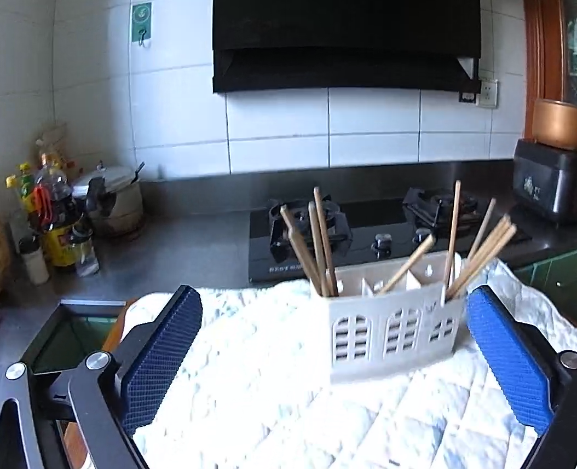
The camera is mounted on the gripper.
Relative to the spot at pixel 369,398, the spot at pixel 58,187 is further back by 33 cm.
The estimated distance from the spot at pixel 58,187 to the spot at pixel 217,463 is 73 cm.
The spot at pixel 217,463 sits 30 cm from the camera.
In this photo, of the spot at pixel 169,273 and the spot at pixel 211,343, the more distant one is the spot at pixel 169,273.
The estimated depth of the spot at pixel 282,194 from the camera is 110 cm.
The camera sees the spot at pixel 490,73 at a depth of 100 cm.
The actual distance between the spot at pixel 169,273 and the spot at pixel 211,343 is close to 30 cm.
